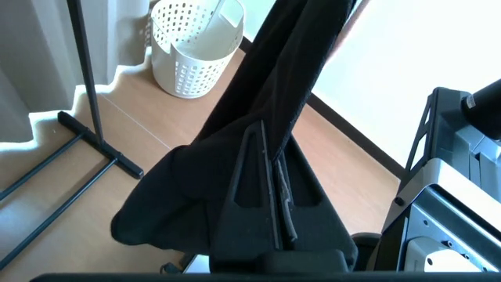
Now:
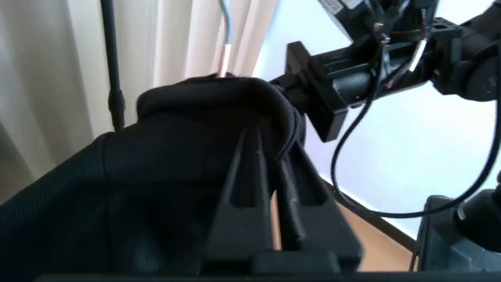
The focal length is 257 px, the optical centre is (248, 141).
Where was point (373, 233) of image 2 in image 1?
[341, 138]
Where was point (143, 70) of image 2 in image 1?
out of view
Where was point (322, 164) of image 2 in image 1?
hidden
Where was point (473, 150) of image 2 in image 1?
[457, 58]
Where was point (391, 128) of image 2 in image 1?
[383, 29]
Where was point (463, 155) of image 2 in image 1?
[445, 64]
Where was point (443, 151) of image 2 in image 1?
[427, 59]
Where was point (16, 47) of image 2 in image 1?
out of view
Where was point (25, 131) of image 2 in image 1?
out of view
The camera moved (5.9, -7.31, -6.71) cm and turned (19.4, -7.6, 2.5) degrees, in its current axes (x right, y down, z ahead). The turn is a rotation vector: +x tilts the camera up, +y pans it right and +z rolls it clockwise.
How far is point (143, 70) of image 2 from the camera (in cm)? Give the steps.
Same point in image 1: out of view, so can't triangulate
Depth by eye ≈ 81.2 cm
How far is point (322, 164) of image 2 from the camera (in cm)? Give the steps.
Same point in image 1: hidden, so can't triangulate
Depth by eye ≈ 154.4 cm
